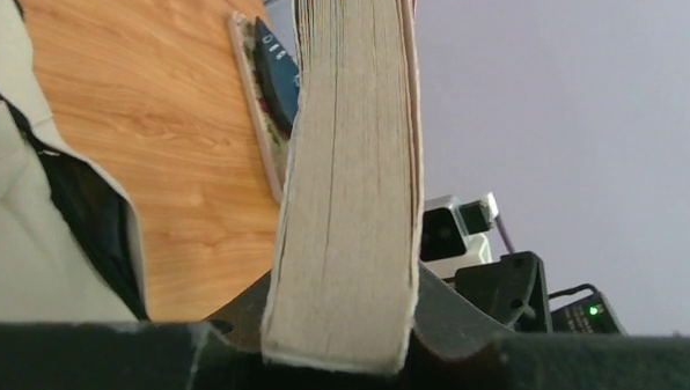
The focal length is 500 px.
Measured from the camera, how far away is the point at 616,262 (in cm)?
72.4

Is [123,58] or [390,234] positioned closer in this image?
[390,234]

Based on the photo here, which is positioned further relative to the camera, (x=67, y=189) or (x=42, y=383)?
(x=67, y=189)

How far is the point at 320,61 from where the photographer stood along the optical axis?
0.263ft

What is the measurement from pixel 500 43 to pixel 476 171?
0.212 metres

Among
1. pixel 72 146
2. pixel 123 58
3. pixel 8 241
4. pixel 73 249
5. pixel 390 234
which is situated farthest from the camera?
pixel 123 58

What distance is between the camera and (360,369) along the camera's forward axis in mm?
66

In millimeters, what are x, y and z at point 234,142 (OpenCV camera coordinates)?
(-130, -62, 591)

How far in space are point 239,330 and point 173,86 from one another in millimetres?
482

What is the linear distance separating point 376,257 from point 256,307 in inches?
1.02

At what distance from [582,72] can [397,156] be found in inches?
30.84

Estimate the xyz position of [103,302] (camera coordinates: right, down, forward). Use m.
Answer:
(-0.131, 0.058, 0.277)

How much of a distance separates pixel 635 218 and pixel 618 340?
796mm

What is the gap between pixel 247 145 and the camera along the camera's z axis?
620 mm

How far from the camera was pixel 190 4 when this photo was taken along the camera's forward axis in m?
0.613

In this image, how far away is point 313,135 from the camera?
0.077 metres

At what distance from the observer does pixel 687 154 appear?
69.9 cm

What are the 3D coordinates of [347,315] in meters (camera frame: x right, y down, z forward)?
(0.000, 0.016, 0.068)

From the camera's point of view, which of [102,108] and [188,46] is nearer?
[102,108]

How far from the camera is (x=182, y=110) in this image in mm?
510

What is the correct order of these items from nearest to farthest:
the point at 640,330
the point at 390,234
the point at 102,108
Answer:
the point at 390,234 → the point at 102,108 → the point at 640,330

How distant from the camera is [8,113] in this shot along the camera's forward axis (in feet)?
0.762

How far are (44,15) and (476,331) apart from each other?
420 millimetres
